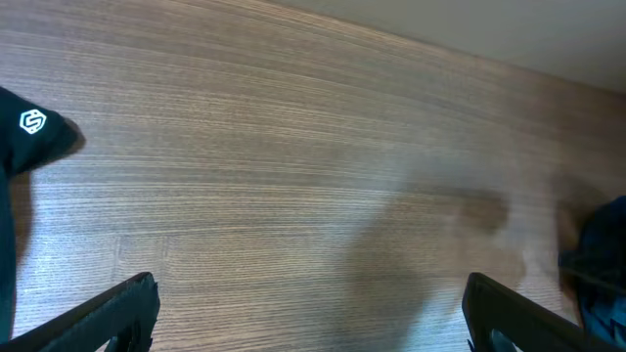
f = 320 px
Is the dark fabric @ (37, 136) located on the left relative to the gripper in this image?
Yes.

Approach-axis distance from fingertips to the dark fabric @ (37, 136), please.
16.7 cm.

